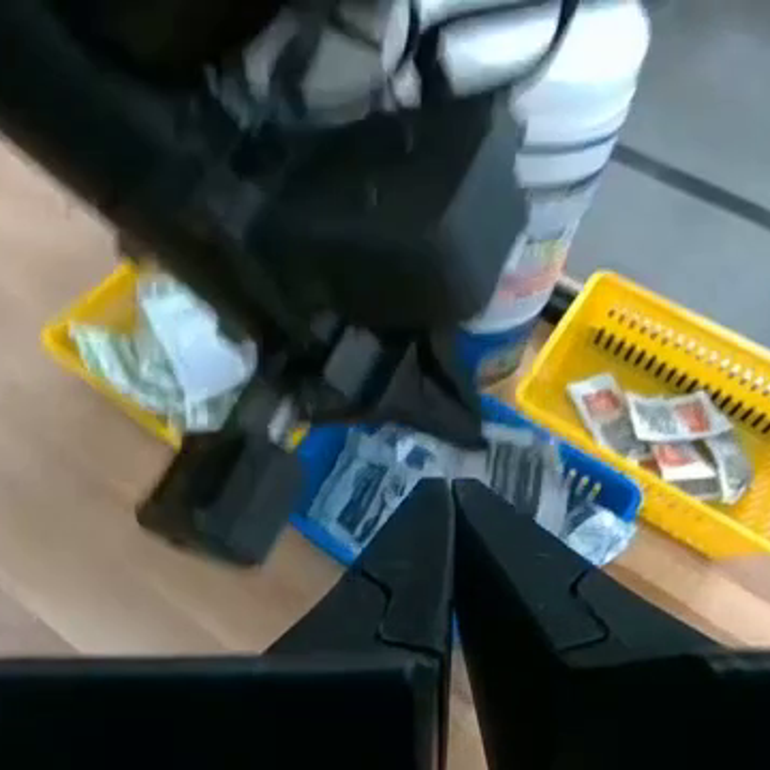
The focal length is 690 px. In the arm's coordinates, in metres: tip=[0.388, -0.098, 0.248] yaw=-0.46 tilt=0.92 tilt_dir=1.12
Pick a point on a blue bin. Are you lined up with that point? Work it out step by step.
Blue bin: pixel (584, 467)
Where the gripper would land, going straight down: (421, 716)
Gap right in the picture: about 0.084 m
Gap up in the picture: about 0.108 m
Picture right, in the arm's axes = (cos(yaw), sin(yaw)) = (cos(-0.46), sin(-0.46)) = (0.896, -0.444)
Picture up, in the arm's axes = (-sin(yaw), cos(yaw)) = (0.444, 0.896)
Move = gap right * picture right + gap up * picture up = 0.084 * (0.896, -0.444) + 0.108 * (0.444, 0.896) = (0.123, 0.059) m
Target = tip + move = (0.388, -0.098) + (0.123, 0.059) = (0.511, -0.039) m
Length of the move = sqrt(0.123^2 + 0.059^2) = 0.136 m
Lined up (within 0.02 m)? 0.136 >= 0.02, so no
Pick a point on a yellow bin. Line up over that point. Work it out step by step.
Yellow bin: pixel (627, 334)
Where the gripper would land, going straight down: (421, 716)
Gap right in the picture: about 0.131 m
Gap up in the picture: about 0.211 m
Picture right, in the arm's axes = (cos(yaw), sin(yaw)) = (cos(-0.46), sin(-0.46)) = (0.896, -0.444)
Picture up, in the arm's axes = (-sin(yaw), cos(yaw)) = (0.444, 0.896)
Move = gap right * picture right + gap up * picture up = 0.131 * (0.896, -0.444) + 0.211 * (0.444, 0.896) = (0.211, 0.131) m
Target = tip + move = (0.388, -0.098) + (0.211, 0.131) = (0.599, 0.033) m
Length of the move = sqrt(0.211^2 + 0.131^2) = 0.248 m
Lined up already (within 0.02 m)? 0.248 >= 0.02, so no
